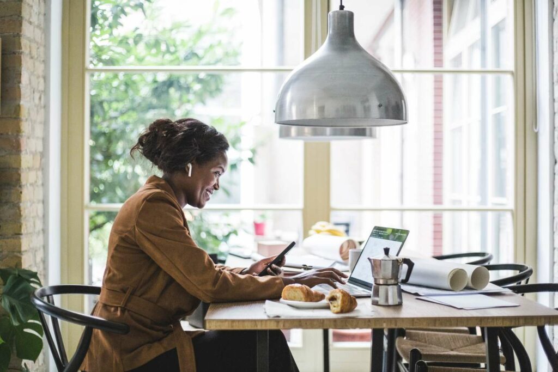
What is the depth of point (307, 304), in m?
1.865
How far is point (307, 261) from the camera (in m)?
2.822
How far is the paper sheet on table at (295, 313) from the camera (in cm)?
179.4
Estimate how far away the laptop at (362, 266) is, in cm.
230.9
